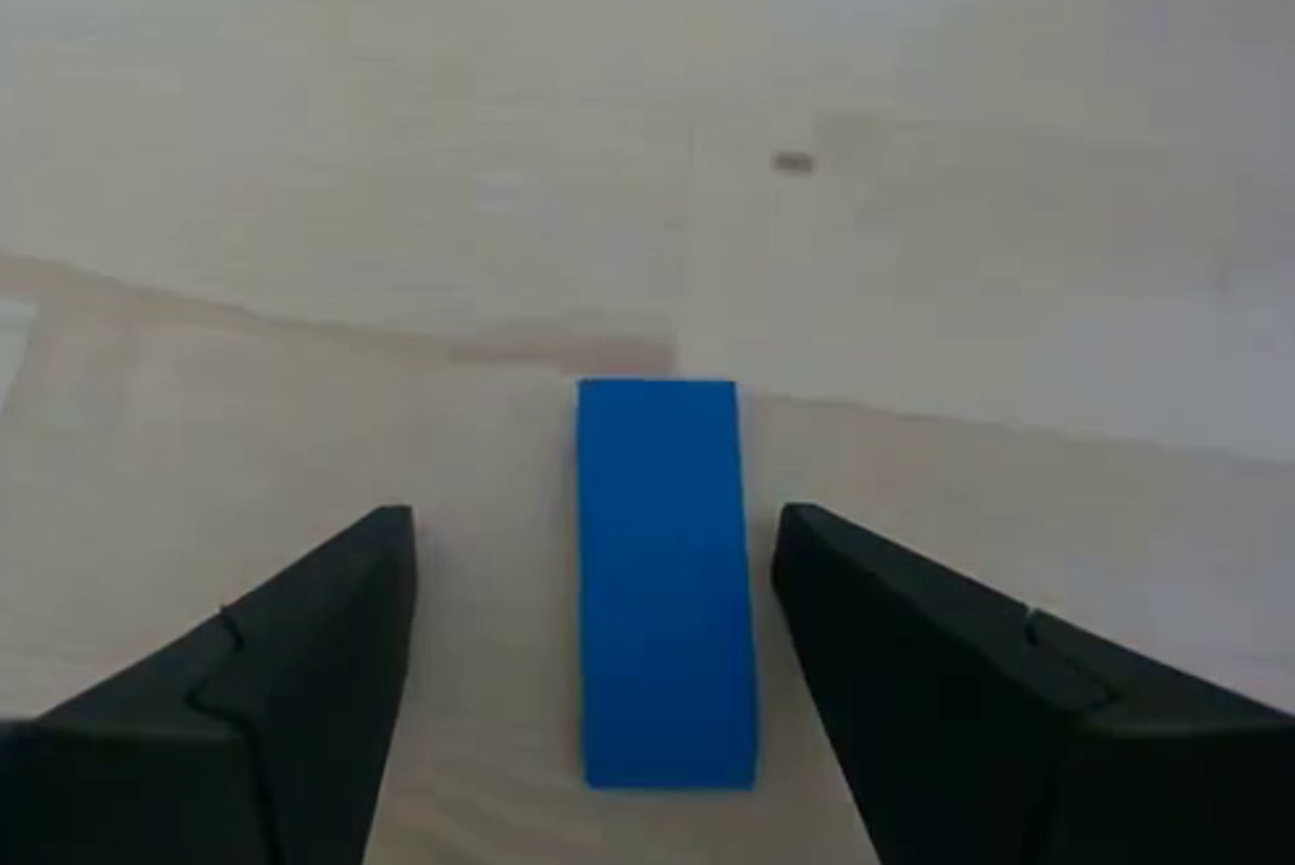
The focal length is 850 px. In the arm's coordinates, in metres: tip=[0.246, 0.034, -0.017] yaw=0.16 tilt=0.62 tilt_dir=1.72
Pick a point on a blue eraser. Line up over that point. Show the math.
Blue eraser: pixel (668, 579)
Where the gripper would land: (602, 548)
Gap right in the picture: about 0.007 m
Gap up in the picture: about -0.004 m
Picture right, in the arm's axes = (cos(yaw), sin(yaw)) = (cos(0.16), sin(0.16)) = (0.987, 0.159)
Picture up, in the arm's axes = (-sin(yaw), cos(yaw)) = (-0.159, 0.987)
Move = gap right * picture right + gap up * picture up = 0.007 * (0.987, 0.159) + (-0.004) * (-0.159, 0.987) = (0.008, -0.003) m
Goal = tip + move = (0.246, 0.034) + (0.008, -0.003) = (0.254, 0.031) m
Length of the move = sqrt(0.008^2 + (-0.003)^2) = 0.009 m
Already lined up (within 0.02 m)? 0.009 < 0.02, so yes
